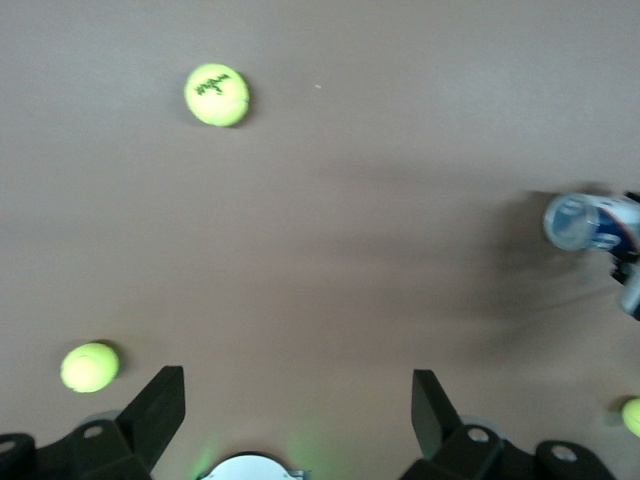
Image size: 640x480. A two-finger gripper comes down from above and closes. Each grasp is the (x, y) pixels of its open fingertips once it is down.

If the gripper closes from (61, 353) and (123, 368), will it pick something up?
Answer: Yes

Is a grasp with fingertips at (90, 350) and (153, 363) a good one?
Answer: No

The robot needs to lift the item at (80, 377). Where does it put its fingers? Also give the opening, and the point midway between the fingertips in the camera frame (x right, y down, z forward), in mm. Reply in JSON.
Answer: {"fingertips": [[64, 347], [120, 380]], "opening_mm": 89, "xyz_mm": [-330, 173, 552]}

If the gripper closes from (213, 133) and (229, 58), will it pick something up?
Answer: Yes

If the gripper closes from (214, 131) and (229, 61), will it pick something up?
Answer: Yes

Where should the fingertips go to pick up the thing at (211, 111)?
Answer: [[210, 133], [227, 58]]

